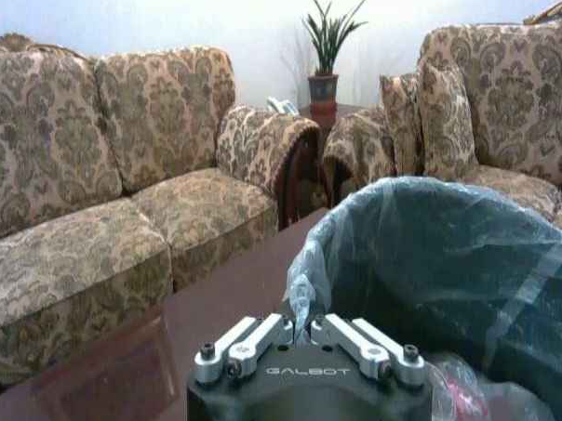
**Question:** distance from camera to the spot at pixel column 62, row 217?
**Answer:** 1.40 metres

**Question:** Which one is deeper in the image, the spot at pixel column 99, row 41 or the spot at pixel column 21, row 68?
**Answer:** the spot at pixel column 99, row 41

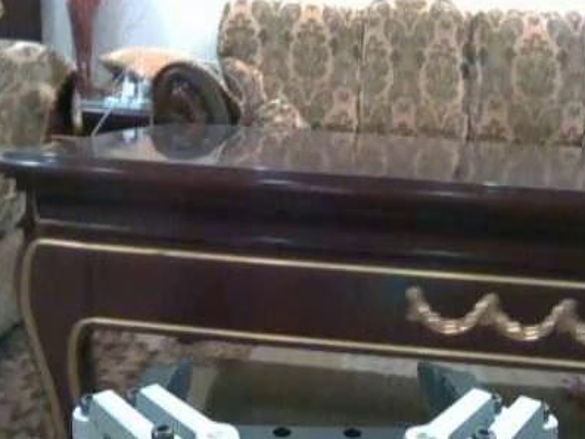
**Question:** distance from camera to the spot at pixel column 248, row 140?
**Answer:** 1.12 metres

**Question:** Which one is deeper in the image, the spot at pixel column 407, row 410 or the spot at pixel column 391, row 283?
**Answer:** the spot at pixel column 407, row 410

